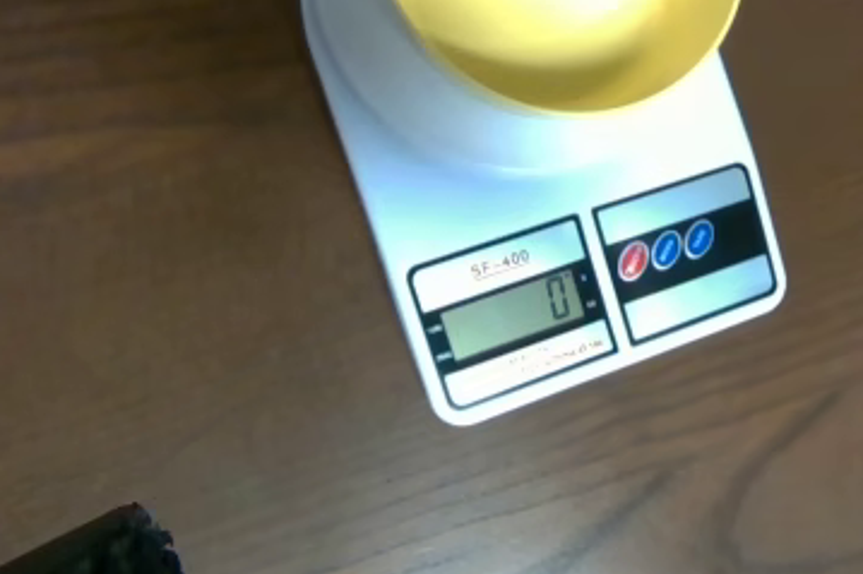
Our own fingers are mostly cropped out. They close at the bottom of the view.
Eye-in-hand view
### Is the scale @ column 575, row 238 right of the gripper or left of it?
The scale is positioned to the gripper's right.

### How much left-right adjustment before the fingers are lined up with the display? Answer in cm.
The horizontal offset in the image from the tool tip to the display is 0.3 cm to the left.

### From this vantage point, how far off is the scale? Answer in cm.
The range from the camera to the scale is 29.4 cm.

### Distance the end effector must still advance to draw even with the display? Answer in cm.
The axial distance from the jaws to the display is 18.9 cm.

